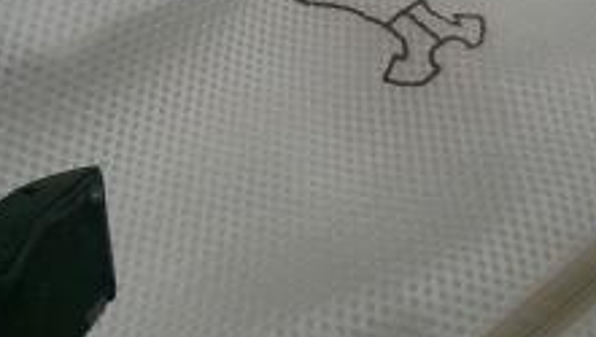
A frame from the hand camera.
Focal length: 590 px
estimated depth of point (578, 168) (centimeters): 17.2
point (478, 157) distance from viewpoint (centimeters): 18.0
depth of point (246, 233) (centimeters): 17.7
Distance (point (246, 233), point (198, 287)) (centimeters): 2.1
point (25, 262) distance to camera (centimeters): 7.2
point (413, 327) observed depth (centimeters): 15.4
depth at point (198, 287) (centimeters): 16.9
